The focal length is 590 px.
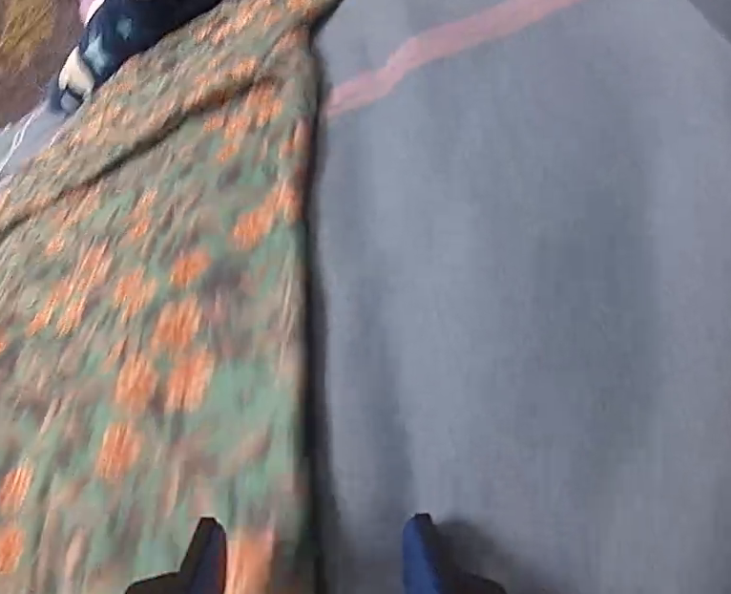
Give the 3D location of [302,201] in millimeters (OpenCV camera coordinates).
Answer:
(-23, -36, 215)

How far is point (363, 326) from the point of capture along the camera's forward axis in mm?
167

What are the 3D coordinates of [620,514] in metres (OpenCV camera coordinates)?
(0.052, 0.041, 0.103)

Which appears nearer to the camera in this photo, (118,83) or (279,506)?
(279,506)

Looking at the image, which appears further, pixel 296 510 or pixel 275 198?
pixel 275 198

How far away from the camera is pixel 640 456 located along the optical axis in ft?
0.354

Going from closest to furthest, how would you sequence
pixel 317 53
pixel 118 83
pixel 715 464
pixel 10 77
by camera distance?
pixel 715 464
pixel 317 53
pixel 118 83
pixel 10 77

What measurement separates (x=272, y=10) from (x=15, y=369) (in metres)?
0.312

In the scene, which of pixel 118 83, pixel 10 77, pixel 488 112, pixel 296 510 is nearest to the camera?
pixel 296 510

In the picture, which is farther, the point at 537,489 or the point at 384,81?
the point at 384,81

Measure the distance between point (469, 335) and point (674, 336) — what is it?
0.052 metres

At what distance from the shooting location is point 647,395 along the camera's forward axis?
0.376 ft

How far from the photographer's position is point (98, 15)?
58.2cm

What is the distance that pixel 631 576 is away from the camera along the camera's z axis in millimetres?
95

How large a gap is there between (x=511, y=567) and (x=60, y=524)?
0.147 meters

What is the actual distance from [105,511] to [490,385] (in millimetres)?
122

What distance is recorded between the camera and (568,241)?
148 millimetres

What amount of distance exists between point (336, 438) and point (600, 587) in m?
0.077

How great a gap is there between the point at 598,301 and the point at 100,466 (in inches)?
6.28

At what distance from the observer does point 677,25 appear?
6.64 inches

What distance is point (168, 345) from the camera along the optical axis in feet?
0.641

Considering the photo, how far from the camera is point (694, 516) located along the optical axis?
9.4cm

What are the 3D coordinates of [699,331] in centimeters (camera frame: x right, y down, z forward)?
(7.5, 0.5, 11.5)
